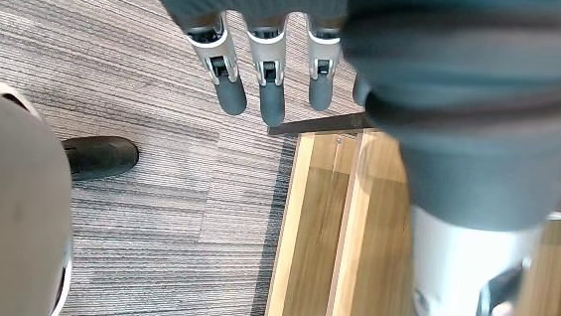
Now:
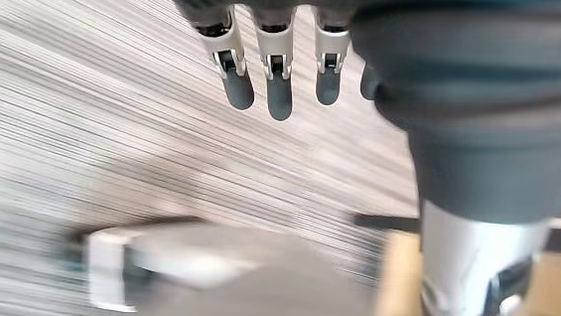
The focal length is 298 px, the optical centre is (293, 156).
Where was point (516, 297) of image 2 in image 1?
on the gripper
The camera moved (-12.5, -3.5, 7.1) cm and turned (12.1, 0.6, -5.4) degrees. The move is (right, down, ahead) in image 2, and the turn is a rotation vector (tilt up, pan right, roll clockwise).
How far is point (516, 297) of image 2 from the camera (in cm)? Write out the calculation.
In image 1: it moves with the camera, so can't triangulate
Estimated depth ≈ 7.2 cm
